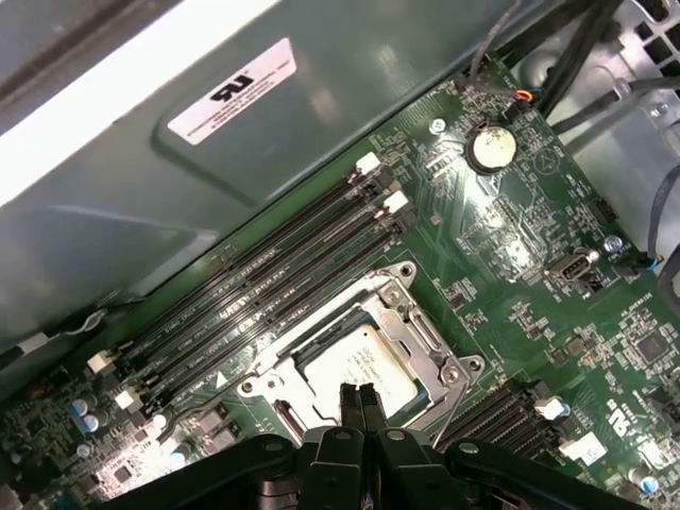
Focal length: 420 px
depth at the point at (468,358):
20.2 cm.
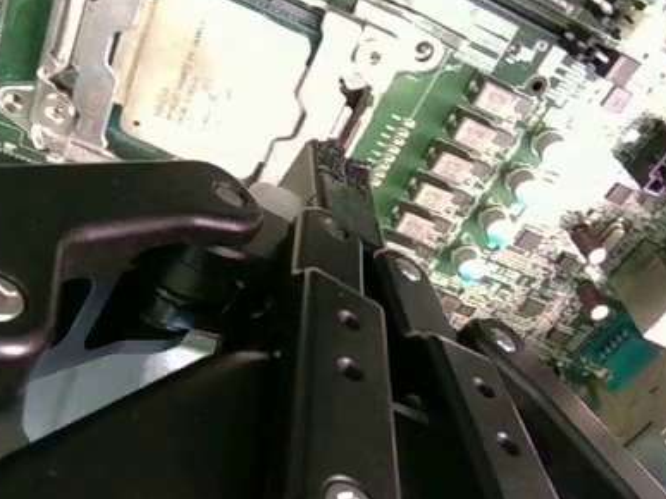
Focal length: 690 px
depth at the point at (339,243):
12.8 cm.
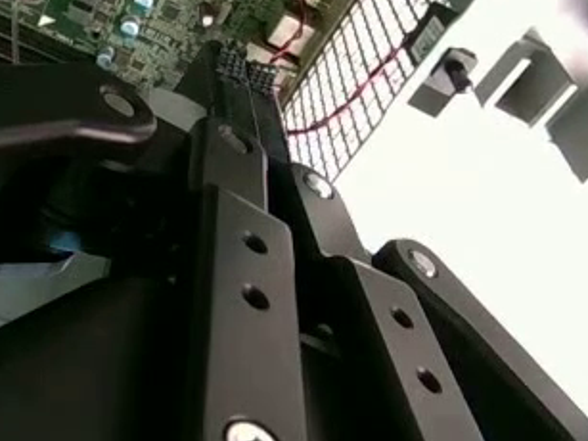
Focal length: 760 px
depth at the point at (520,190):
44.5 cm.
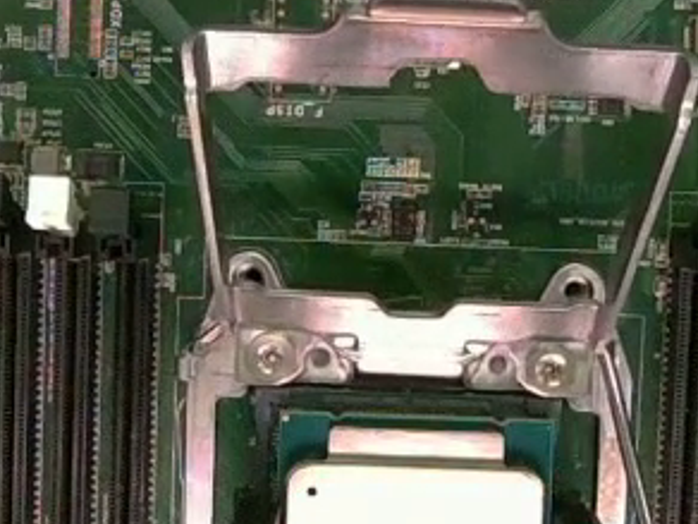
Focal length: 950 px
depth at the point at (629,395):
16.4 cm.
